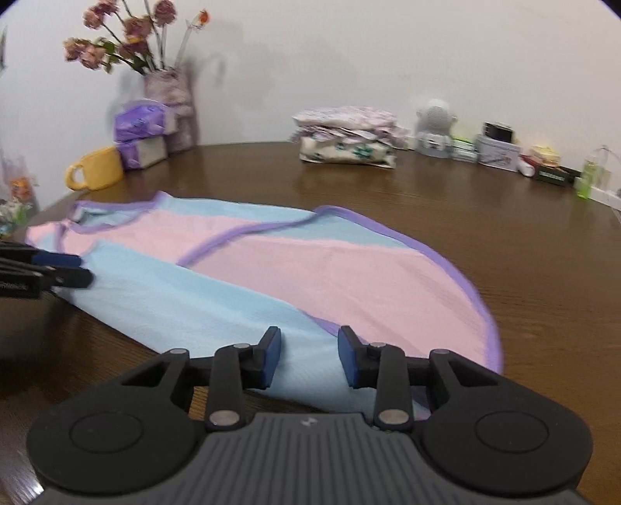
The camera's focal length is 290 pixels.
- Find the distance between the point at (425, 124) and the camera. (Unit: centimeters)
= 55.6
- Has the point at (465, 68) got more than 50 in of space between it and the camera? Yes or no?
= No.
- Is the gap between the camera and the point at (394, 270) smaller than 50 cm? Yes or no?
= Yes.
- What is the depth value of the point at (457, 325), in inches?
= 6.8
